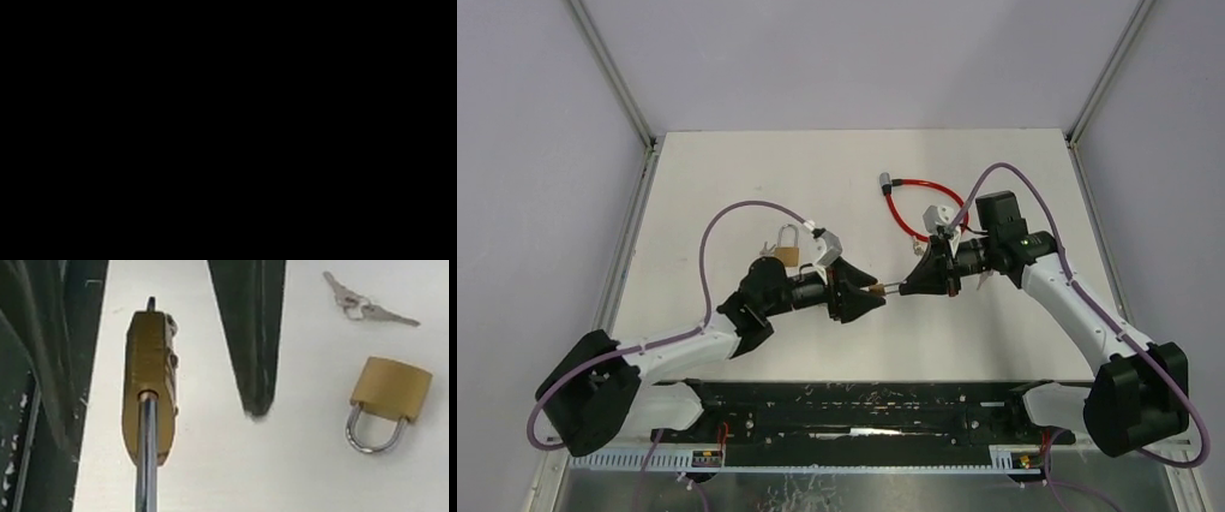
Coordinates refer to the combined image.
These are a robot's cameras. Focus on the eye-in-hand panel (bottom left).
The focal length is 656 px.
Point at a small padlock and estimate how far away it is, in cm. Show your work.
Location: (391, 397)
Endpoints: (367, 453), (400, 362)
Apparent size = √((400 − 367)² + (453 − 362)²) = 97 px
Physical size ≈ 5.5 cm
Depth = focal length × physical size ÷ apparent size = 656 × 5.5 ÷ 97 = 37.2 cm
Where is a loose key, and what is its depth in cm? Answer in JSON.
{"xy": [363, 305], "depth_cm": 40.6}
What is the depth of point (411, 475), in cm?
35.3
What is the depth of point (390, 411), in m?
0.361
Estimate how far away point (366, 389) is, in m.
0.368
